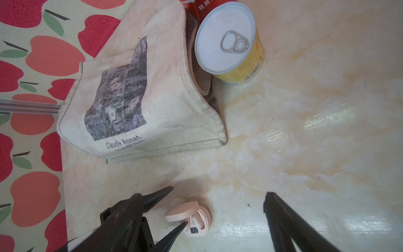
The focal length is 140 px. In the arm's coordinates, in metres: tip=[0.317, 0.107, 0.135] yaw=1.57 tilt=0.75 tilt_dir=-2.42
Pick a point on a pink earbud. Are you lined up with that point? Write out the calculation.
Pink earbud: pixel (197, 217)
Spot straight below the gripper: (249, 165)
Error right in the picture ≈ -0.074 m
Error up in the picture ≈ -0.078 m
Picture right, in the arm's axes = (cos(yaw), sin(yaw)) = (cos(1.57), sin(1.57)) = (0.001, 1.000)
Picture up, in the arm's axes = (-sin(yaw), cos(yaw)) = (-1.000, 0.001)
Move = error right · picture right + error up · picture up = -0.074 · (0.001, 1.000) + (-0.078) · (-1.000, 0.001) = (0.078, -0.074) m
New position = tip + move = (0.317, 0.107) + (0.078, -0.074) = (0.395, 0.033) m
Distance to move = √(0.078² + (-0.074)²) = 0.108 m
Lined up (within 0.02 m)? 0.108 ≥ 0.02, so no
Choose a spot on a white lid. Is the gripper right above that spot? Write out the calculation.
White lid: pixel (224, 37)
Spot straight below the gripper: (249, 165)
Error right in the picture ≈ -0.009 m
Error up in the picture ≈ 0.145 m
Picture right, in the arm's axes = (cos(yaw), sin(yaw)) = (cos(1.57), sin(1.57)) = (0.001, 1.000)
Picture up, in the arm's axes = (-sin(yaw), cos(yaw)) = (-1.000, 0.001)
Move = error right · picture right + error up · picture up = -0.009 · (0.001, 1.000) + 0.145 · (-1.000, 0.001) = (-0.145, -0.009) m
New position = tip + move = (0.317, 0.107) + (-0.145, -0.009) = (0.172, 0.098) m
Distance to move = √((-0.145)² + (-0.009)²) = 0.145 m
Lined up (within 0.02 m)? 0.145 ≥ 0.02, so no
